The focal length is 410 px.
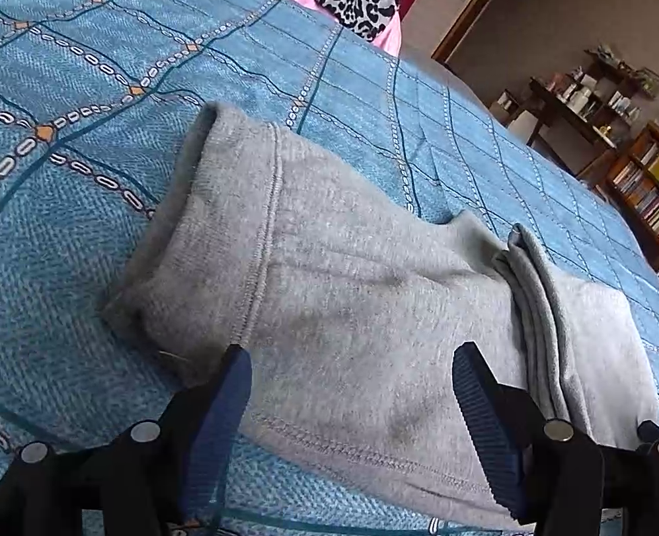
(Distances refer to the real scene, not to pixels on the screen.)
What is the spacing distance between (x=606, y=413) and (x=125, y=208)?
14.95 inches

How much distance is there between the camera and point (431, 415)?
189mm

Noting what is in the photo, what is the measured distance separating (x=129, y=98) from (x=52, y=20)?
13.7cm

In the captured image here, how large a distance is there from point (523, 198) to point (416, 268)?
0.517m

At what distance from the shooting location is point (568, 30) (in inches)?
127.57

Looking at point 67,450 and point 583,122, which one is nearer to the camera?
point 67,450

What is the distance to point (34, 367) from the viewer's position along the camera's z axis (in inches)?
4.61

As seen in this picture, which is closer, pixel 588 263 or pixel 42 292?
pixel 42 292

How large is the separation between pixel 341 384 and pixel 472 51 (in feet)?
19.158

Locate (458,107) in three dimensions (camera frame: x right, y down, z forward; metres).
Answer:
(0.267, -0.333, 0.770)

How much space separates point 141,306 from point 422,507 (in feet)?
0.493

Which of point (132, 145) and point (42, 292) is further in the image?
point (132, 145)

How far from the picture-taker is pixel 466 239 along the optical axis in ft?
1.200

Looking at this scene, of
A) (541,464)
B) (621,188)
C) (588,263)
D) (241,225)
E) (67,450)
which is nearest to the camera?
(541,464)

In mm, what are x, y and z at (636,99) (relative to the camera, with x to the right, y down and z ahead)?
(2546, -1373, 2446)

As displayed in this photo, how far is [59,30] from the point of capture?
0.245 m

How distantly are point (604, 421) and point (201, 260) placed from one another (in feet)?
1.087

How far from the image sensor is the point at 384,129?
1.646 ft

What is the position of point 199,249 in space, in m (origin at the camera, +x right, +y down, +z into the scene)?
(-0.050, -0.007, 0.151)

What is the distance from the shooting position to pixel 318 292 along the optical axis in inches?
6.97

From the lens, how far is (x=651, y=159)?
7.073 ft

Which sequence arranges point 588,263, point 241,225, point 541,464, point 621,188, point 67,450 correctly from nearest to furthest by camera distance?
point 541,464 < point 67,450 < point 241,225 < point 588,263 < point 621,188

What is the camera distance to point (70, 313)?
134mm
